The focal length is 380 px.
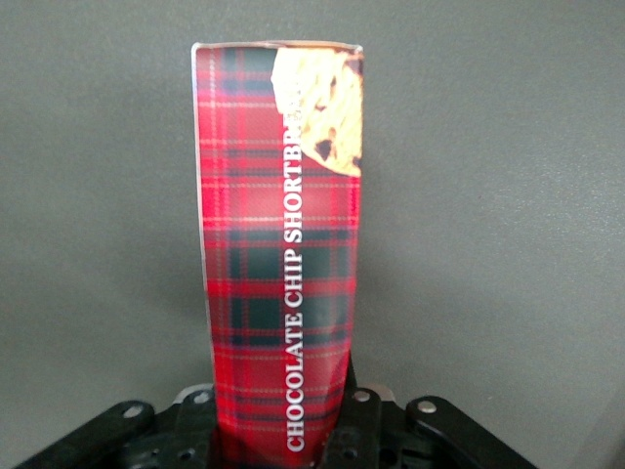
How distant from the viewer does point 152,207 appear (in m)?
0.170

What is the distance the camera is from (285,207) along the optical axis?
8.7 centimetres

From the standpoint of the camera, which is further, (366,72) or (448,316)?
(448,316)

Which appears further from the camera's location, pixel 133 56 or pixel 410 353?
pixel 410 353

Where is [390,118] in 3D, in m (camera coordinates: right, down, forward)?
(0.034, -0.055, 0.170)

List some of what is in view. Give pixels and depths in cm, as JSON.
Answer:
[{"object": "red cookie box", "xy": [279, 244], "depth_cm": 8.9}]

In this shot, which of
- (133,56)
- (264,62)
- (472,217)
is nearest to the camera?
(264,62)

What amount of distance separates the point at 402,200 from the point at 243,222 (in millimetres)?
108

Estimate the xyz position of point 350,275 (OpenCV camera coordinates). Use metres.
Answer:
(0.009, 0.009, 0.093)

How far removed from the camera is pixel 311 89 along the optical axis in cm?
8.2

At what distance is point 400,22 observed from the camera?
164mm

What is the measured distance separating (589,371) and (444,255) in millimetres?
105

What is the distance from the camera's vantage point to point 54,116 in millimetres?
161

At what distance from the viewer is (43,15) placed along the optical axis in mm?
155

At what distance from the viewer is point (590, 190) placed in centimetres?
18.3

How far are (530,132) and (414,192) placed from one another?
6.1 centimetres

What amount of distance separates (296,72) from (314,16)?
0.327 ft

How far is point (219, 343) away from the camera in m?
0.094
